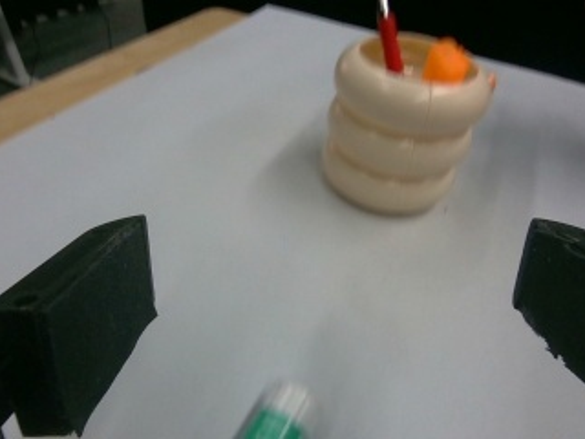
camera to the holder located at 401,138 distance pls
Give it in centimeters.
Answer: 25.0 centimeters
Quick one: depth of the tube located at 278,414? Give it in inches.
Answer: 6.4 inches
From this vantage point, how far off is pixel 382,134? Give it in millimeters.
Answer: 251 millimeters
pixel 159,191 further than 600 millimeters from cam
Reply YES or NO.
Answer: NO
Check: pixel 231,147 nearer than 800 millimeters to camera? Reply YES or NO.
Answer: YES
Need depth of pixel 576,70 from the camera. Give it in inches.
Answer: 25.8 inches
